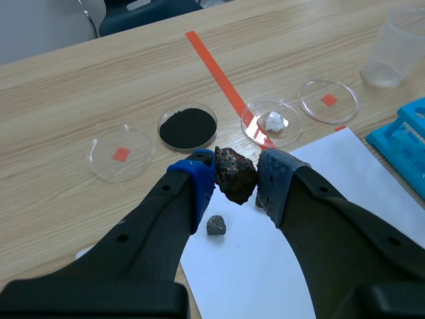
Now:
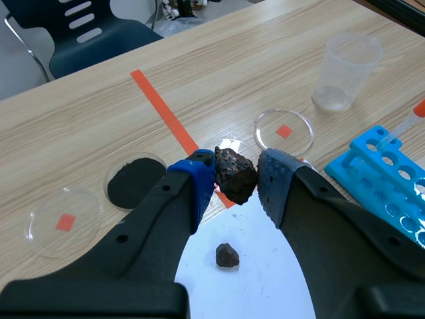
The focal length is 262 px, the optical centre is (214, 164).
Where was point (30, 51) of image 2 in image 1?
[86, 12]
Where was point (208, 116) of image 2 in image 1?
[257, 79]
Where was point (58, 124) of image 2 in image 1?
[117, 71]
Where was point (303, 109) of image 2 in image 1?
[350, 82]
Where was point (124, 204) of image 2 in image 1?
[174, 145]
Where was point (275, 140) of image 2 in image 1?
[320, 107]
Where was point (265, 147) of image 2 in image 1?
[310, 112]
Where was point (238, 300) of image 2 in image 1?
[273, 237]
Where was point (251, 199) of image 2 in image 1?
hidden
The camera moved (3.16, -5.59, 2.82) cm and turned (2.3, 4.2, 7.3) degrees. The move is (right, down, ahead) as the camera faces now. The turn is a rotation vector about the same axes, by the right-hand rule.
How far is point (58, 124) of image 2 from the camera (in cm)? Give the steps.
Same point in image 1: (117, 71)
Lens distortion: small
Without the rotation = (117, 71) rotated by (-2.3, -4.2, -7.3) degrees = (85, 94)
Disparity in y = 94 - 124 = -30 px
Pixels from centre = 94 - 164 = -70 px
Depth = (focal length · move down - pixels from centre · move ahead) / disparity = (262 · (-5.59) - (-70) · 2.82) / (-30) = (-1464.58 - (-197.4)) / (-30) = -1267.18 / (-30) = 42.2 cm
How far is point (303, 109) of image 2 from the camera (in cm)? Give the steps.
Same point in image 1: (350, 82)
Lens distortion: small
Without the rotation = (350, 82) rotated by (-2.3, -4.2, -7.3) degrees = (315, 81)
Disparity in y = 81 - 109 = -28 px
Pixels from centre = 81 - 164 = -83 px
Depth = (focal length · move down - pixels from centre · move ahead) / disparity = (262 · (-5.59) - (-83) · 2.82) / (-28) = (-1464.58 - (-234.06)) / (-28) = -1230.52 / (-28) = 43.9 cm
